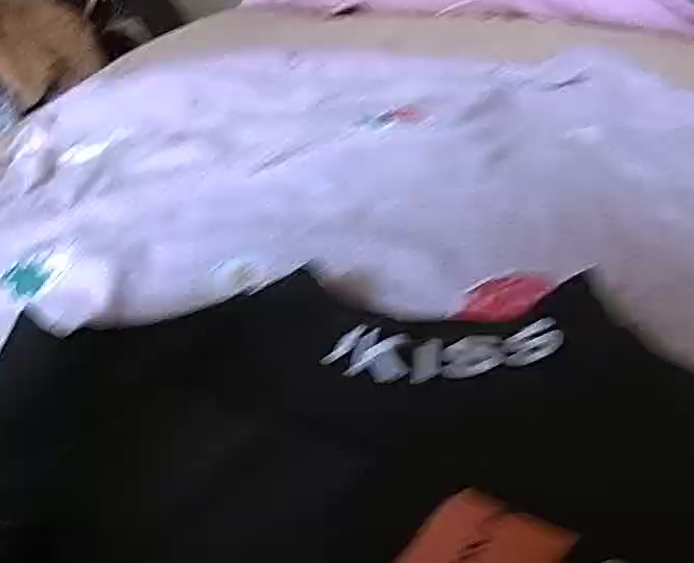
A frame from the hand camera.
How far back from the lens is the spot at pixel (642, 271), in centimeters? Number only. 30.4
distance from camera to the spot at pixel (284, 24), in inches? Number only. 43.4
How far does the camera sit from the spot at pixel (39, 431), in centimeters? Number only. 24.9
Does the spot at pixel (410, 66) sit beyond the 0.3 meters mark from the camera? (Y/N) Y
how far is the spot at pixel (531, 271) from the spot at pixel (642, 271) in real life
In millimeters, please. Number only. 58
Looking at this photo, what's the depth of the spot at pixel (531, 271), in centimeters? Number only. 31.4
